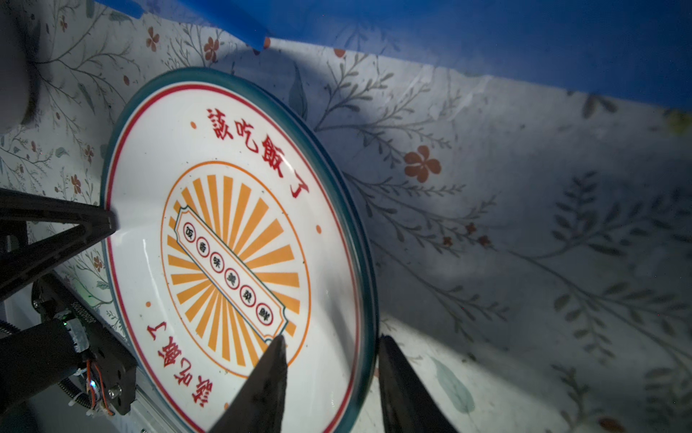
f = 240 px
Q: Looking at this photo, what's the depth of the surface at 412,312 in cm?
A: Close to 11.3 centimetres.
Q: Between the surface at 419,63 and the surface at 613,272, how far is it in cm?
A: Straight line: 9.7 centimetres.
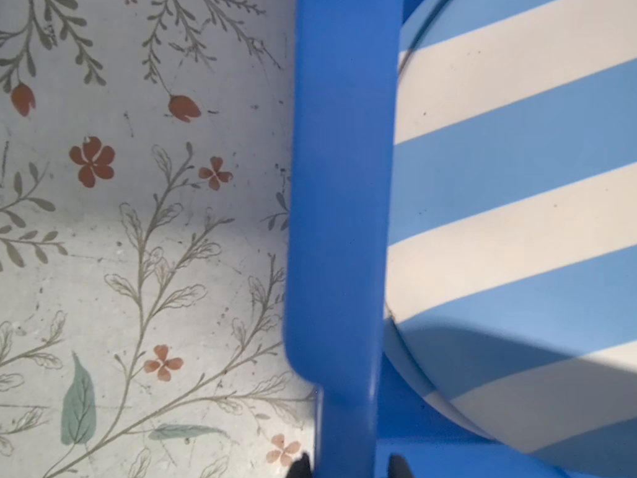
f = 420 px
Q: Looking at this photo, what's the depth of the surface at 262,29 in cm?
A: Close to 17.0 centimetres.
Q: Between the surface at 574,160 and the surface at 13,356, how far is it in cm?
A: Straight line: 23.0 centimetres.
